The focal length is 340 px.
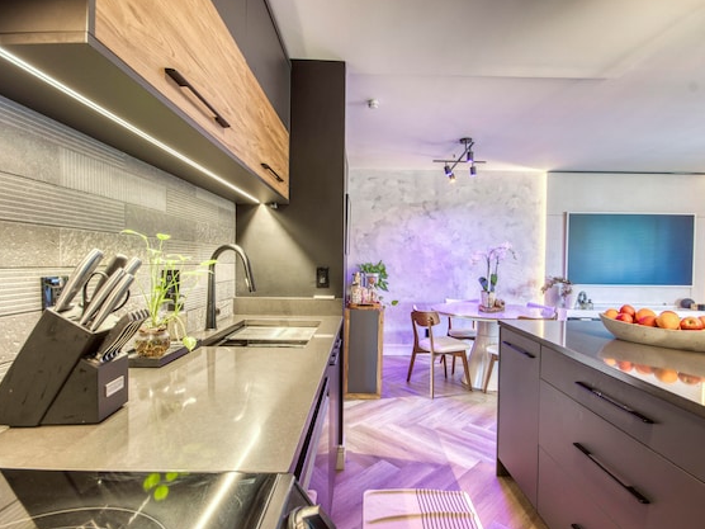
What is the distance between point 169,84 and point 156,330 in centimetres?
69

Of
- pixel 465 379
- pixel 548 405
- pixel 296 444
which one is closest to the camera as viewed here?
pixel 296 444

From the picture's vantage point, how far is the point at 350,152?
161 inches

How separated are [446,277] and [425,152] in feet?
5.78

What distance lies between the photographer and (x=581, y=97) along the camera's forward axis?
2602 mm

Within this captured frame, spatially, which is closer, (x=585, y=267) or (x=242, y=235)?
(x=242, y=235)

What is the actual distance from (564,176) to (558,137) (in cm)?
155

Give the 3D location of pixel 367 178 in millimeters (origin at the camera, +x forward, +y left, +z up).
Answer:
(4824, -216, 1232)

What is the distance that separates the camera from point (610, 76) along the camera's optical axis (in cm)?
223

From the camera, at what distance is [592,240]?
4.64 m

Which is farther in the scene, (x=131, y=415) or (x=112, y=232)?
(x=112, y=232)

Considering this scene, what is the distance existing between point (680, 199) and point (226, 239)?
6.04 metres

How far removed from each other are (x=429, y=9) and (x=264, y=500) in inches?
79.9

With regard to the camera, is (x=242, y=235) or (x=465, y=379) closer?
(x=242, y=235)

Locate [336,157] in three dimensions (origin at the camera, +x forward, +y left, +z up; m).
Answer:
(2.20, 0.10, 0.69)

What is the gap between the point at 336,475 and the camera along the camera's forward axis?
1.99 m

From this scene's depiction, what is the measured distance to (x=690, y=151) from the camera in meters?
3.79

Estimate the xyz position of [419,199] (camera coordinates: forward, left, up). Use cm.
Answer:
(481, -96, 93)

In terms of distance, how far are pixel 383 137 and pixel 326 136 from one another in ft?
4.99

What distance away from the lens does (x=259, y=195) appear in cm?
190

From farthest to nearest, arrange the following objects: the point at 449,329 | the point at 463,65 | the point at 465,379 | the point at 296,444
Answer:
the point at 449,329 > the point at 465,379 > the point at 463,65 > the point at 296,444

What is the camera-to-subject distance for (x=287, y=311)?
2.08m

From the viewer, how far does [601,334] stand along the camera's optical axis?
1631mm
